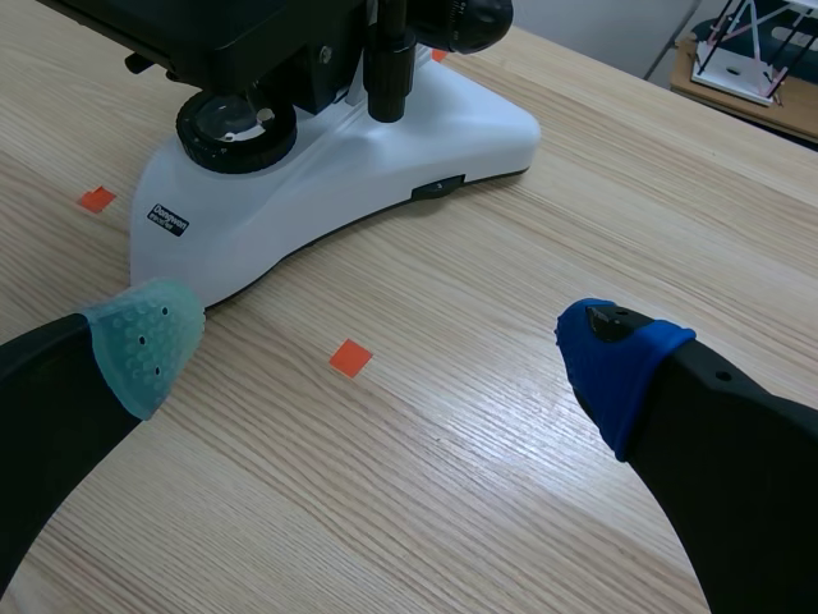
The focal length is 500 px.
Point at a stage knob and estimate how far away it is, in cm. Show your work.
Pixel: (390, 70)
Opposite edges: (363, 59), (414, 62)
Size in pixels = √((414 - 363)² + (62 - 59)²) = 51 px
True size ≈ 2.6 cm
Depth = focal length × true size / size in pixels = 500 × 2.6 / 51 = 25.5 cm
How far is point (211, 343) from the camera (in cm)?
29.7
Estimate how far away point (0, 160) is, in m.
0.352
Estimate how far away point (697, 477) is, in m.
0.080
